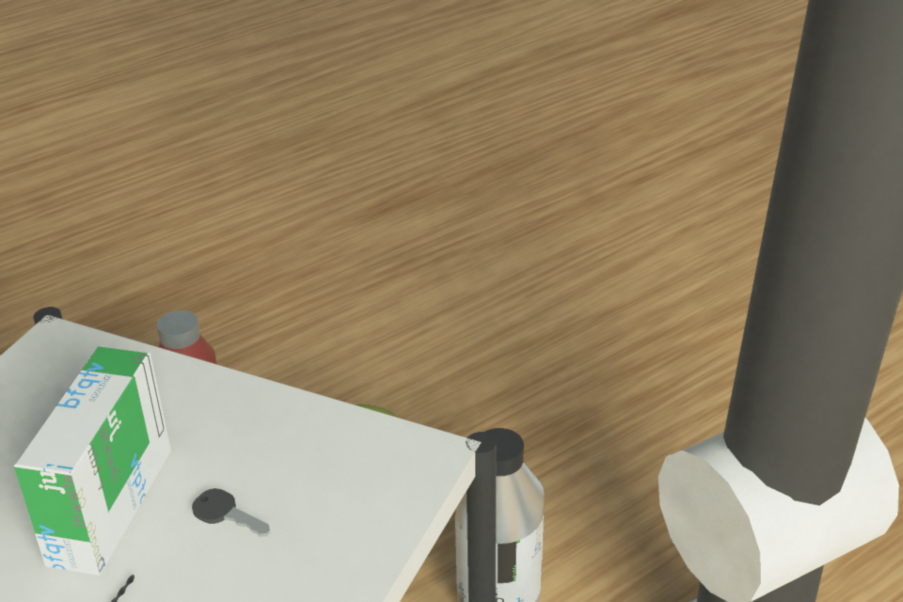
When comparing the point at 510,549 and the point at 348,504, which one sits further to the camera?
the point at 510,549

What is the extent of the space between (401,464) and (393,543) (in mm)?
56

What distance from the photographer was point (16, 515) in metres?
0.646

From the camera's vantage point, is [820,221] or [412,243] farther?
[412,243]

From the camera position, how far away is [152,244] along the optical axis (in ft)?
4.012

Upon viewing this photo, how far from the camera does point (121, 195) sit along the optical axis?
129.5 centimetres

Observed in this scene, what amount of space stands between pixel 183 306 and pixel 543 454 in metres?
0.372

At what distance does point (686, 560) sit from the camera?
0.706 meters

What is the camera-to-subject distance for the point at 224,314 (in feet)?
3.709

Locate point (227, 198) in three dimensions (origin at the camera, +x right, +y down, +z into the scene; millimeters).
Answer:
(-229, -105, 1287)

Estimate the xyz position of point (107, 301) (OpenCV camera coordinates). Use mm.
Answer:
(-314, 0, 1150)

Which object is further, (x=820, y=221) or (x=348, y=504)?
(x=348, y=504)

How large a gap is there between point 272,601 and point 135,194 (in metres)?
0.780

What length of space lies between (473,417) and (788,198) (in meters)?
0.501

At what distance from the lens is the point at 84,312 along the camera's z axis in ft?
3.730

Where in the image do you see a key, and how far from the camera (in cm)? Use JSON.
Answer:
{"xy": [226, 510], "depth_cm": 64.1}

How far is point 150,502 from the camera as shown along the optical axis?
65.1 cm

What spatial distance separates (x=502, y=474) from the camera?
776 millimetres
